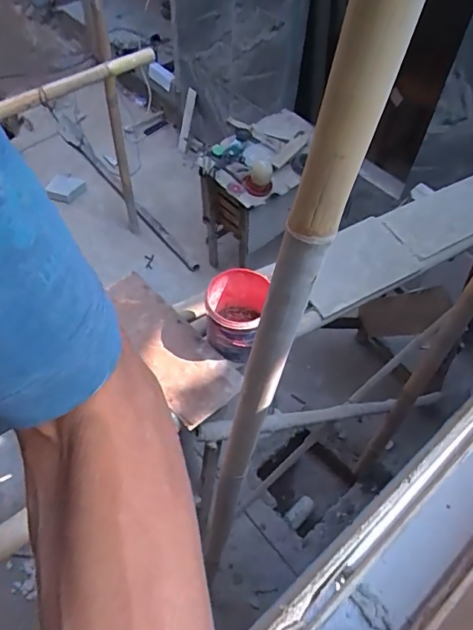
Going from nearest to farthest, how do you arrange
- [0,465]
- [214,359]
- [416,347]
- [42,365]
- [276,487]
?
[42,365], [214,359], [416,347], [0,465], [276,487]

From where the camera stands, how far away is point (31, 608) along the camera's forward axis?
202.1cm

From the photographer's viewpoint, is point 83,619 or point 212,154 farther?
point 212,154

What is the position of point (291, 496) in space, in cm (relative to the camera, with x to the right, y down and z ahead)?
(28.2, 93.9, 250.6)

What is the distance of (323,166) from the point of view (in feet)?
1.65

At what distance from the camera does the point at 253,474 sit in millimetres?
2328

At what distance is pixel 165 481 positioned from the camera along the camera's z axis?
0.666 ft

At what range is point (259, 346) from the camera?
0.75 m

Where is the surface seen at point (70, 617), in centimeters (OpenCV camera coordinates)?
(-6.1, 11.2, 17.9)

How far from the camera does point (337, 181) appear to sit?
1.626ft

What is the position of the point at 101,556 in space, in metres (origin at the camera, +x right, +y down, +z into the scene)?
(-0.050, 0.090, 0.181)

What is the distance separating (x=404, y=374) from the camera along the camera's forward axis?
2125mm

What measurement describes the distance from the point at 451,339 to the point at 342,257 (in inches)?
24.86

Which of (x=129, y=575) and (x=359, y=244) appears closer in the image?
(x=129, y=575)

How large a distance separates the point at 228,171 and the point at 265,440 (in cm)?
134.6

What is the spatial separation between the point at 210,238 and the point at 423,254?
59.95 inches

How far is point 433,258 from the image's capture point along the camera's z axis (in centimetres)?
154.8

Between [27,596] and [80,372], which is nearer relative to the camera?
[80,372]

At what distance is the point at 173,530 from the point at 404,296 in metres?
2.18

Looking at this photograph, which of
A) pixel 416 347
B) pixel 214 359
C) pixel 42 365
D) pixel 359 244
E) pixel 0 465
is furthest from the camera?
pixel 0 465

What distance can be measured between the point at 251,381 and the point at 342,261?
77.8 centimetres

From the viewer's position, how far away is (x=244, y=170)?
2383mm

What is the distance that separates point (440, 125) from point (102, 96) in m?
1.68
